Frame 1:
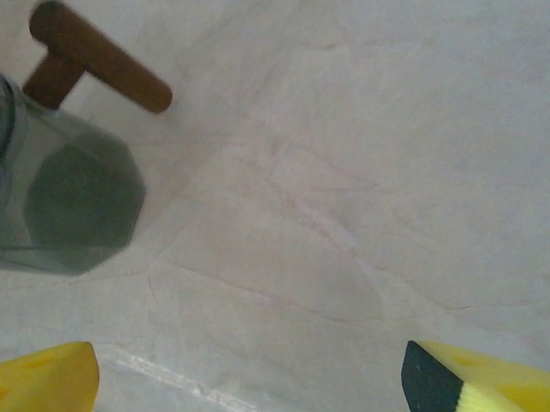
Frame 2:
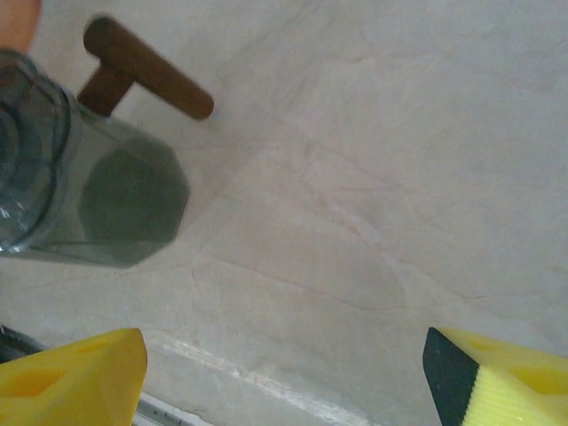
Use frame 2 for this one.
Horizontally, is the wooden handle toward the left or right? Left
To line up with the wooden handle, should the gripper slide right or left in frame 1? Left
